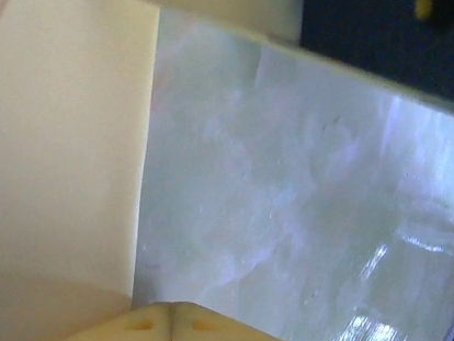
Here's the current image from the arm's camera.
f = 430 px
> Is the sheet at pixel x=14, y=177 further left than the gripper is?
yes
